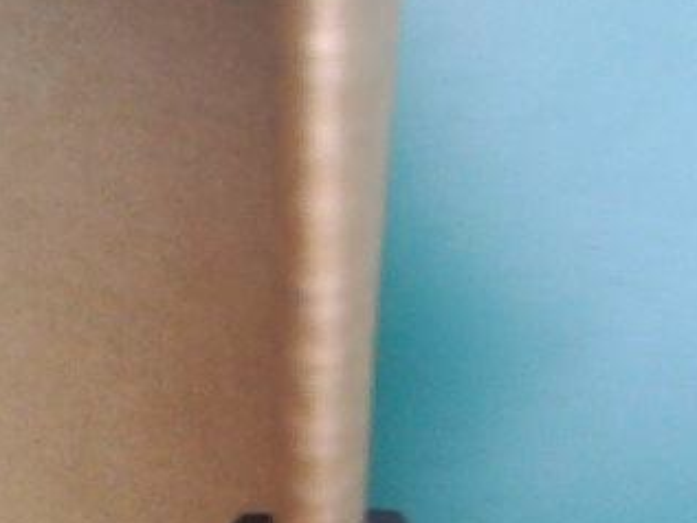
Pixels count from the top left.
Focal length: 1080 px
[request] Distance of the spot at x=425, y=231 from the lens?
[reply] Around 8.6 inches.
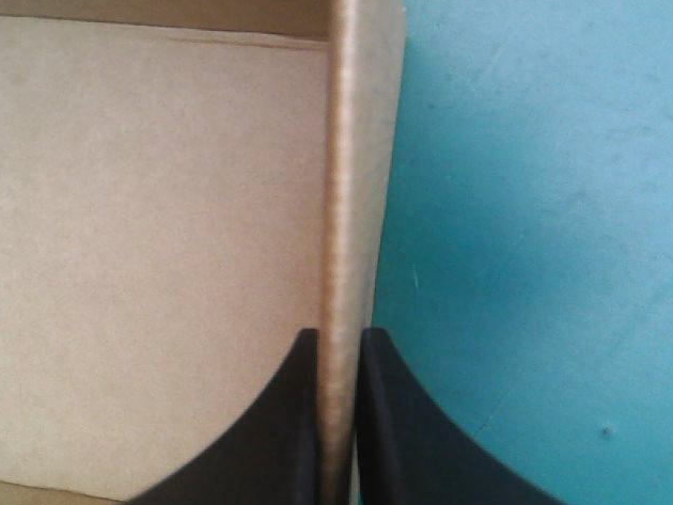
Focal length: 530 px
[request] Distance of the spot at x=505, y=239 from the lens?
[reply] Around 6.6 inches.
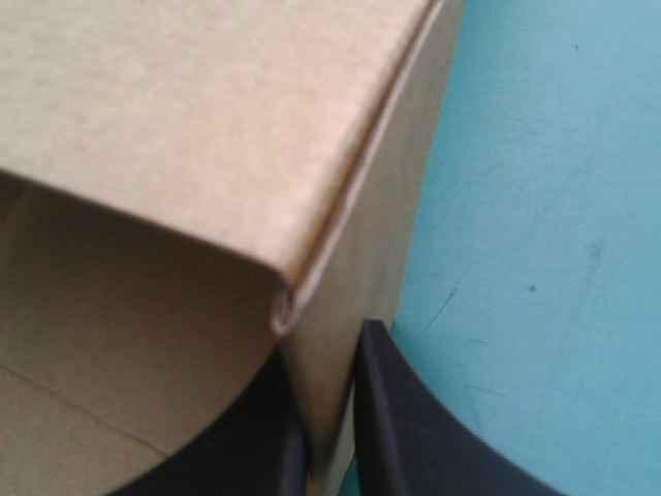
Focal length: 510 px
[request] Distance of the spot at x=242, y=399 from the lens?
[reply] Around 3.3 inches.
